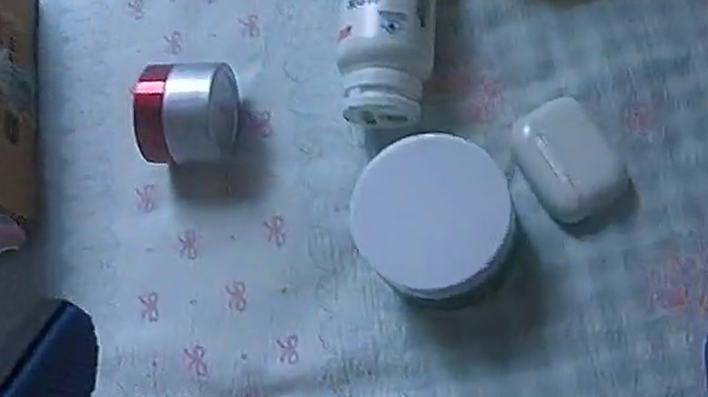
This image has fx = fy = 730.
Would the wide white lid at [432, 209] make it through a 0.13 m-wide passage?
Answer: Yes
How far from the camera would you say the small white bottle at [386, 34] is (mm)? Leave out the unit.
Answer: 341
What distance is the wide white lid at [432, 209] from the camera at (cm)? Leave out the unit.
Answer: 30
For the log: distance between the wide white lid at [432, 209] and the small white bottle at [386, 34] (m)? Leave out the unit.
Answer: 0.09
